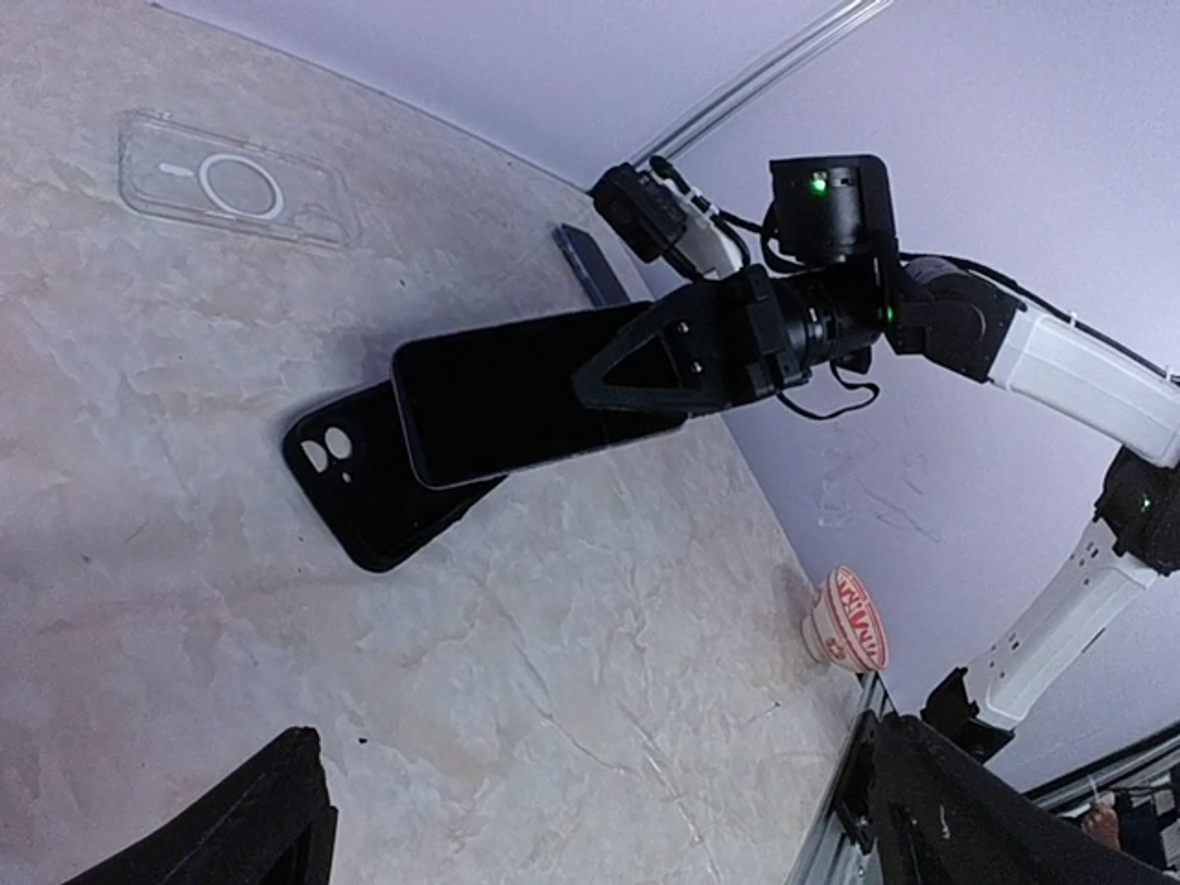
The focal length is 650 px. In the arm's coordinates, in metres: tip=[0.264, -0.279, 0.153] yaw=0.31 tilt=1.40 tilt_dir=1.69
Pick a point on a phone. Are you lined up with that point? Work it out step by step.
Phone: pixel (489, 406)
Spot straight below the gripper: (252, 846)
Error right in the picture ≈ 0.029 m
Error up in the picture ≈ 0.203 m
Picture right, in the arm's axes = (cos(yaw), sin(yaw)) = (cos(0.31), sin(0.31)) = (0.952, 0.305)
Picture up, in the arm's axes = (-sin(yaw), cos(yaw)) = (-0.305, 0.952)
Move = error right × picture right + error up × picture up = 0.029 × (0.952, 0.305) + 0.203 × (-0.305, 0.952) = (-0.034, 0.202) m
New position = tip + move = (0.264, -0.279) + (-0.034, 0.202) = (0.230, -0.077) m
Distance to move = √((-0.034)² + 0.202²) = 0.205 m
Lined up (within 0.02 m)? 0.205 ≥ 0.02, so no
